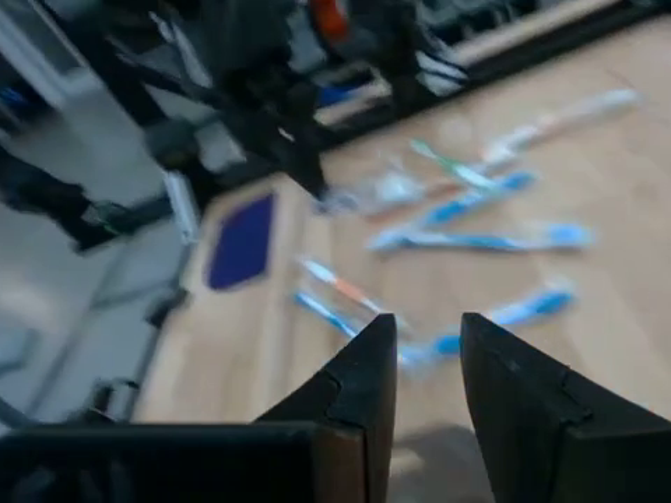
Aligning the TCP with the toothbrush at pixel column 512, row 182 requires a shift to the right.
Measured along the approach axis, the fingertips are short of the toothbrush at pixel column 512, row 182 by 37.6 cm.
